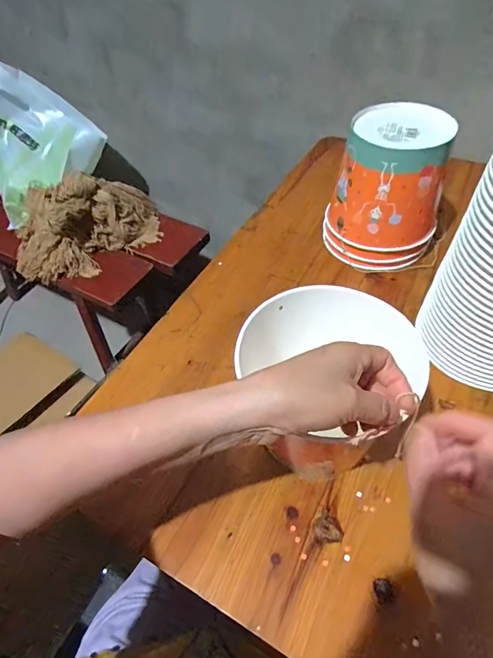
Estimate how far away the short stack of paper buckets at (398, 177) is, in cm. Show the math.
Endpoints: (410, 102), (367, 271)
True size ≈ 24.9 cm
Apparent size = √((410 − 367)² + (271 − 102)²) = 174 px
Focal length ≈ 380 px
Distance from the camera = focal length × true size ÷ apparent size = 380 × 24.9 ÷ 174 = 54.4 cm
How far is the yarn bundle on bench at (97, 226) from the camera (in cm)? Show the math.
Endpoints: (17, 233), (162, 233)
True size ≈ 35.2 cm
Apparent size = 162 − 17 = 145 px
Distance from the camera = focal length × true size ÷ apparent size = 380 × 35.2 ÷ 145 = 92.2 cm
